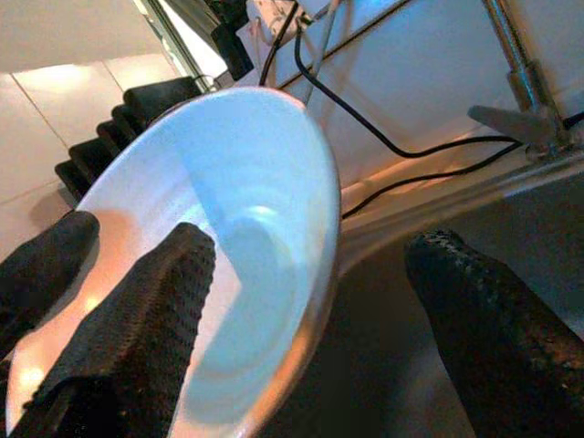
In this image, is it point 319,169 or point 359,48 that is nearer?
point 319,169

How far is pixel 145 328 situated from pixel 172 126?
0.138 meters

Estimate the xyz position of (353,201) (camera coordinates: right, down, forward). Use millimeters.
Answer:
(92, -19, 508)

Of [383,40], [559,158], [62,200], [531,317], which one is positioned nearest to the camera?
[531,317]

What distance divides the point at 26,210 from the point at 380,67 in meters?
0.720

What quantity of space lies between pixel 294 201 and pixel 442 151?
334 mm

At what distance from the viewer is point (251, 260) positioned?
0.181 m

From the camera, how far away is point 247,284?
0.176 meters

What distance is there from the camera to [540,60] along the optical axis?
1.179ft

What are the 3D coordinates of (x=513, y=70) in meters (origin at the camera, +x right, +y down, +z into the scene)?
(0.209, -0.133, 0.334)

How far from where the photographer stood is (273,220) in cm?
17.6

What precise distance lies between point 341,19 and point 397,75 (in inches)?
3.41

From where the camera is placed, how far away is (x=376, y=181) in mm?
489

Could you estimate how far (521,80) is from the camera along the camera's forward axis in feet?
1.083

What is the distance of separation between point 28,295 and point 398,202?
0.393m

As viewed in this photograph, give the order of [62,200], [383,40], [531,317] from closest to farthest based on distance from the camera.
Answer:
[531,317], [383,40], [62,200]

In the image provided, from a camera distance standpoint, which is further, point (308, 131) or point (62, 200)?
point (62, 200)

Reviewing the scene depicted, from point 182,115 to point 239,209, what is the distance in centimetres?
5.4

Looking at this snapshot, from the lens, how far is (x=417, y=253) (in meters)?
0.096

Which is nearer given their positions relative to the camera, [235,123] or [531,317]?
[531,317]

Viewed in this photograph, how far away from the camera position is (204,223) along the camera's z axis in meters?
0.203

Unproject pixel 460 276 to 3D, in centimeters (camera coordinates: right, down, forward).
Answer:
(3.6, 1.3, 7.6)

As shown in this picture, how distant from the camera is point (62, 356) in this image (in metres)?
0.060
